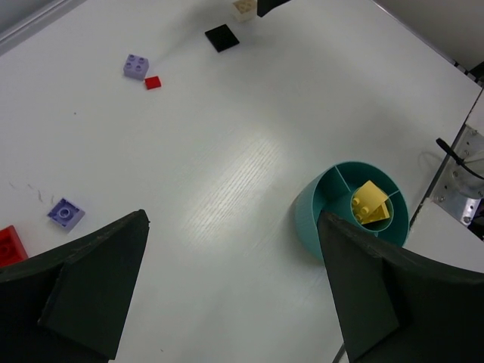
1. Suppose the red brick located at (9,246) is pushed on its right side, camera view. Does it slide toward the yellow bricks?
no
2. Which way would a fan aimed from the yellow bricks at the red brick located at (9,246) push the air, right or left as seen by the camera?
left
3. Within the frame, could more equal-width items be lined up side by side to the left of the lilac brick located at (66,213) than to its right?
no
